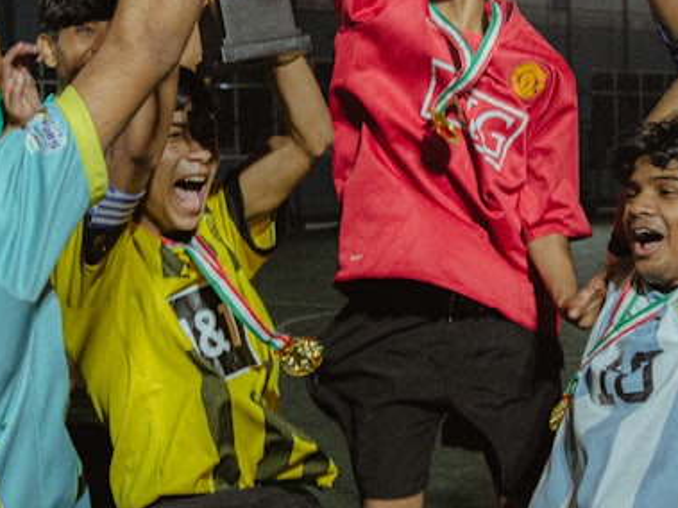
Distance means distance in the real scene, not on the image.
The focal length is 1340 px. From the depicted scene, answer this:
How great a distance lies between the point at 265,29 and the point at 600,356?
0.97 metres

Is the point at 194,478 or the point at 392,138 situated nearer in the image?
the point at 194,478

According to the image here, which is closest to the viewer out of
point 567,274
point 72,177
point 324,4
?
point 72,177

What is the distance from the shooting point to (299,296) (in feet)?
43.6

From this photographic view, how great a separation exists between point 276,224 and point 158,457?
75 centimetres

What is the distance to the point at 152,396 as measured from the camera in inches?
107

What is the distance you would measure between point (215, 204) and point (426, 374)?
659 millimetres

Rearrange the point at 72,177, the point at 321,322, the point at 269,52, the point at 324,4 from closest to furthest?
the point at 72,177
the point at 269,52
the point at 321,322
the point at 324,4

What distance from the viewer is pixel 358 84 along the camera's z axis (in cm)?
332

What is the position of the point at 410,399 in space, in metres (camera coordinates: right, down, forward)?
(0.18, 0.35, 3.29)

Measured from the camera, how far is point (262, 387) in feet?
9.53

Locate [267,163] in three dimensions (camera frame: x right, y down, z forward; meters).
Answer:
(-0.17, -0.21, 3.15)

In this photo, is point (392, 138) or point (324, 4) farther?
point (324, 4)

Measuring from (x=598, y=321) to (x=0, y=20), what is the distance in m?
21.0

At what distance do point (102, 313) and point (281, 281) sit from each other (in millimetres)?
11940

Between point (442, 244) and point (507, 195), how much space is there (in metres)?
0.21

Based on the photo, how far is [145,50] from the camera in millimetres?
2046

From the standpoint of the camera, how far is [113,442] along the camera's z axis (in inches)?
108

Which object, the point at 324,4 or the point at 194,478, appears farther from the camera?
the point at 324,4

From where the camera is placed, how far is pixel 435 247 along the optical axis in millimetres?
3252

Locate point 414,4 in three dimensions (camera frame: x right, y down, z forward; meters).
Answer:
(0.19, -0.62, 3.32)

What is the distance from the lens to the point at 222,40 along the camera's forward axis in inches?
107

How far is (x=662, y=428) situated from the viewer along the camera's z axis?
8.73 feet
